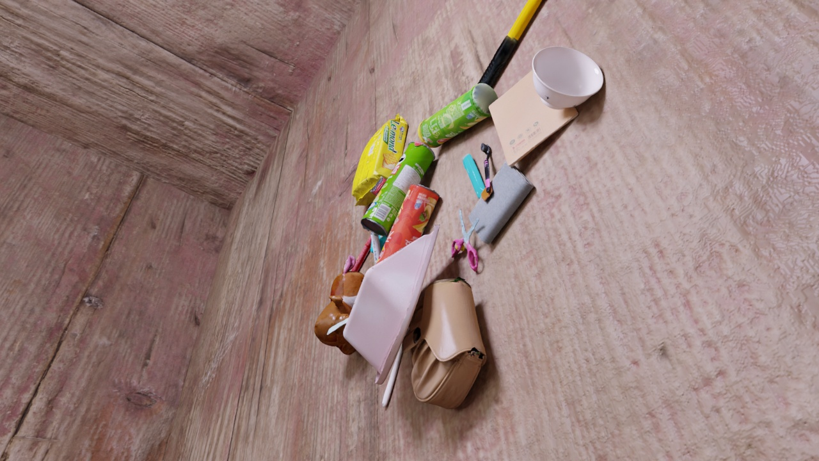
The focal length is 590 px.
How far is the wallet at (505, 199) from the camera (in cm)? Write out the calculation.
Edge pixels: (523, 173), (476, 234)
Actual size ≈ 13.7 cm
Size in the image = √((523 − 476)² + (234 − 173)²) = 77 px
Distance from the camera = focal length × actual size / size in the image = 590 × 13.7 / 77 = 105.0 cm
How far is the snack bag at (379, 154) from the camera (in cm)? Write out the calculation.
Edge pixels: (406, 121), (355, 204)
Actual size ≈ 26.7 cm
Size in the image = √((406 − 355)² + (204 − 121)²) = 97 px
Distance from the camera = focal length × actual size / size in the image = 590 × 26.7 / 97 = 162.4 cm
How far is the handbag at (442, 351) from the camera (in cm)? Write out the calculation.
Edge pixels: (440, 279), (452, 408)
Actual size ≈ 21.1 cm
Size in the image = √((452 − 440)² + (408 − 279)²) = 130 px
Distance from the camera = focal length × actual size / size in the image = 590 × 21.1 / 130 = 95.8 cm
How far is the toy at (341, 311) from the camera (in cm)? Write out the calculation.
Edge pixels: (350, 269), (341, 352)
Actual size ≈ 18.7 cm
Size in the image = √((350 − 341)² + (352 − 269)²) = 83 px
Distance from the camera = focal length × actual size / size in the image = 590 × 18.7 / 83 = 132.9 cm
